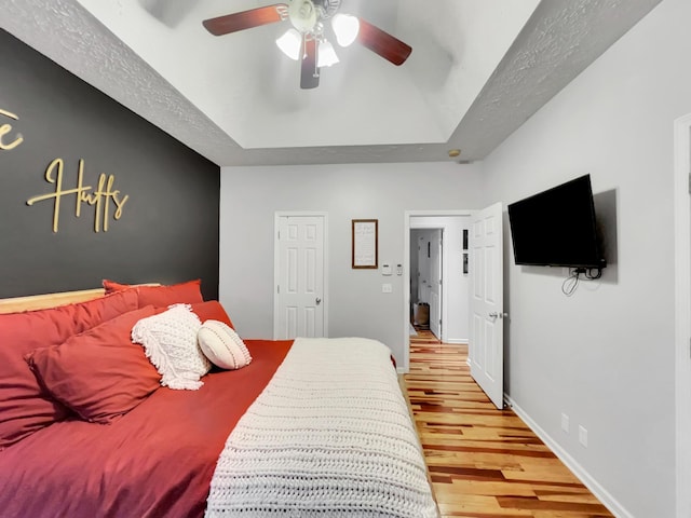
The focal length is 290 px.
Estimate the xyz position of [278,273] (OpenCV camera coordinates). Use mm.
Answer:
(-840, 181, 3555)

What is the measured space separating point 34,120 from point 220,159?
68.4 inches

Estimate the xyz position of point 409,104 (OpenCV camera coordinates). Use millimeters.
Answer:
(601, -1449, 2672)

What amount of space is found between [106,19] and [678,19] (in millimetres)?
2657

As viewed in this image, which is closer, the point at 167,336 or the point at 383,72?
the point at 167,336

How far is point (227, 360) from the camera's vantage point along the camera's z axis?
167cm

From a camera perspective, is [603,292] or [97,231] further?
[97,231]

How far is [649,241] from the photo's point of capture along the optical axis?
4.58ft

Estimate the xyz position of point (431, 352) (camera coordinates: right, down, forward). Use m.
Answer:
(1.28, 1.39, 4.26)

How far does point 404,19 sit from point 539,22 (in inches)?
40.1

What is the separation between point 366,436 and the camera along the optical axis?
3.41 feet

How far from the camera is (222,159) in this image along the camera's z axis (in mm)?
3285

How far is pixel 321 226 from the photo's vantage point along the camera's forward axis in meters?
3.53

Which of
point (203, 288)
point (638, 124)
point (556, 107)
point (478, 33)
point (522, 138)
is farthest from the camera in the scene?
point (203, 288)

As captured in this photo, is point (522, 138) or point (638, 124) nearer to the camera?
point (638, 124)

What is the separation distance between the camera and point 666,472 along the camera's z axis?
4.30ft

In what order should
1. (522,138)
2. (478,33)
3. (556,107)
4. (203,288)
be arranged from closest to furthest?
1. (478,33)
2. (556,107)
3. (522,138)
4. (203,288)

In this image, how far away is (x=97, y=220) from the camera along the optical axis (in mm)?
1981

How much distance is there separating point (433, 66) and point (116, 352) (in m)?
2.81

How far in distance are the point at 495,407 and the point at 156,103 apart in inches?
151

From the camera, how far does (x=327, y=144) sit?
288 centimetres

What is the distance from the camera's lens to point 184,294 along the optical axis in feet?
7.07

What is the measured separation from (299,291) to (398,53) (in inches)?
104
